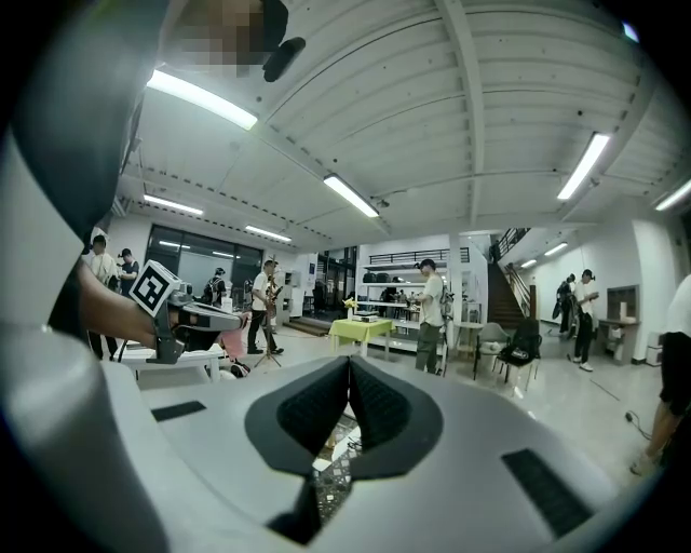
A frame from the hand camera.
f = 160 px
Next: the spot at (446, 211) or the spot at (425, 342), which is closer to the camera? spot at (425, 342)
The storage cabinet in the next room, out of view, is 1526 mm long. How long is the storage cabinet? 1526 mm
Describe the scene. A wide fisheye view shows a bright indoor room with long ceiling lights and several people standing around. There are tables, chairs, shelves and a staircase in the background. A gripper fills the foreground, and someone's arm with a marker-covered device is at the left.
At what distance from the camera does the yellow-green clothed table at (363, 327) appear? Measure in m. Just the number. 2.1
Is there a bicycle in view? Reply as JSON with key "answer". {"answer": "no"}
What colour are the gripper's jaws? The gripper's jaws are black.
4 metres — is the spot at (285, 362) closer than that to the camera? Yes.
